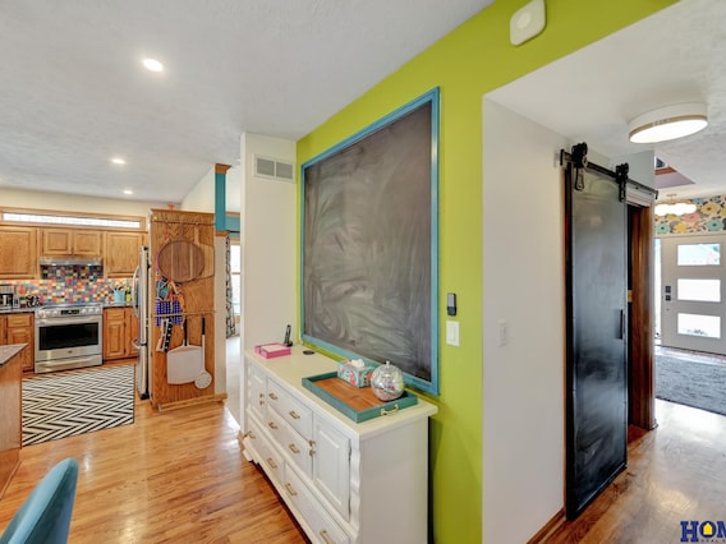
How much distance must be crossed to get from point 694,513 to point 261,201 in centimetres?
372

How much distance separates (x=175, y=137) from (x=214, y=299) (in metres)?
1.78

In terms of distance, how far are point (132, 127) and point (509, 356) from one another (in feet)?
11.0

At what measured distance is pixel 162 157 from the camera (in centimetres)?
359

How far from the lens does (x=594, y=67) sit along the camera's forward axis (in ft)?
4.55

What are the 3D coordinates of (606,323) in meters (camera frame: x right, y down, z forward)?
(1.68, 0.36, 2.38)

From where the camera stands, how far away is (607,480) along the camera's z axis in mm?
2422

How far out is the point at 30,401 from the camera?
144 inches

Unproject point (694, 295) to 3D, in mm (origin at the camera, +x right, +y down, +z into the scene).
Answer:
(5596, 399, 5839)

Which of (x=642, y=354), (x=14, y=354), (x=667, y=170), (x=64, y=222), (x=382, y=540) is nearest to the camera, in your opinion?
(x=382, y=540)

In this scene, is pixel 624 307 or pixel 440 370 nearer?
pixel 440 370

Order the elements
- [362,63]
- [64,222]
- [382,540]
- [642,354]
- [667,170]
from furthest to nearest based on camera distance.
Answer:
[64,222] > [667,170] > [642,354] > [362,63] > [382,540]

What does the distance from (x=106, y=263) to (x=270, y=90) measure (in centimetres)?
502

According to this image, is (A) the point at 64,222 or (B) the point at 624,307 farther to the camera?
(A) the point at 64,222

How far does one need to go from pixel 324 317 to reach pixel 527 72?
201cm

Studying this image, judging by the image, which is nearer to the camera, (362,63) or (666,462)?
(362,63)

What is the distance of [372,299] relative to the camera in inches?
86.6

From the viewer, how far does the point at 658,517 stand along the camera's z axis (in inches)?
83.7

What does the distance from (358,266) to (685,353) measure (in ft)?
21.6

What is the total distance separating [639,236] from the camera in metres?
3.20

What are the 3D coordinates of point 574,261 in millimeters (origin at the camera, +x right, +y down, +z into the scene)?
(1269, -66, 2055)

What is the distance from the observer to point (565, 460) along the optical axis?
209 centimetres

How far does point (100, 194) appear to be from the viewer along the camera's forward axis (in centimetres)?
546
